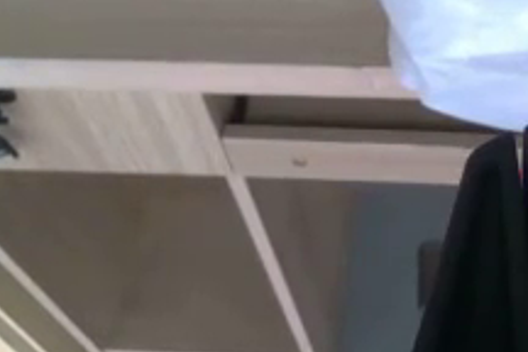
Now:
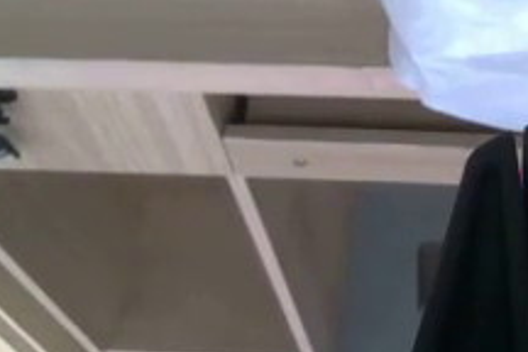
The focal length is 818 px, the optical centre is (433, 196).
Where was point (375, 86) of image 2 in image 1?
[375, 86]
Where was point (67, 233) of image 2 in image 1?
[66, 233]
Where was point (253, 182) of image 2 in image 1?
[252, 182]
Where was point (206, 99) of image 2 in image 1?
[205, 99]
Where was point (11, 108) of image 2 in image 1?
[9, 109]
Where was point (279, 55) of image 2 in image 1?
[279, 55]
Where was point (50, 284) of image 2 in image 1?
[49, 284]
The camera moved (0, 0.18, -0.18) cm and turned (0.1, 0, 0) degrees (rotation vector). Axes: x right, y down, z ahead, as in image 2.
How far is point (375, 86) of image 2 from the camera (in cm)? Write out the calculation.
Same point in image 1: (375, 86)
Lens distortion: small
Without the rotation = (375, 86) rotated by (-0.1, 0, 0) degrees = (375, 87)
Shift in y = 87 − 86 = 1 px, too small to triangulate
Estimated depth ≈ 53.7 cm
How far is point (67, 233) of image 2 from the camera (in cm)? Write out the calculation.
Same point in image 1: (66, 233)
Lens distortion: small
Without the rotation = (66, 233) rotated by (-0.1, 0, 0) degrees = (66, 234)
Shift in x = 66 − 67 = -1 px, too small to triangulate
Estimated depth ≈ 94.6 cm
